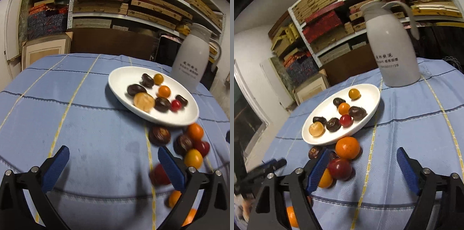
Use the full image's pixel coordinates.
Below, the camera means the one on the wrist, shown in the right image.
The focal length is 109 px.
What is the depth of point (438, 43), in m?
1.218
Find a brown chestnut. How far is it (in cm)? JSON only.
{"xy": [314, 152], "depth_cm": 22.3}
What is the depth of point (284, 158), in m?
0.296
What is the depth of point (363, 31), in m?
0.818
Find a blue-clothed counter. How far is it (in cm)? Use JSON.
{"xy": [424, 123], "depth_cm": 18.6}
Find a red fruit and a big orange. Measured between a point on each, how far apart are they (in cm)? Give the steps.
Red fruit: pixel (340, 168), depth ≈ 15.5 cm
Big orange: pixel (347, 148), depth ≈ 18.1 cm
Difference across the image ≈ 2.9 cm
Depth difference = 18.1 - 15.5 = 2.6 cm
Total distance = √(difference across the image² + depth difference²) = √(2.9² + 2.6²) = 3.9 cm
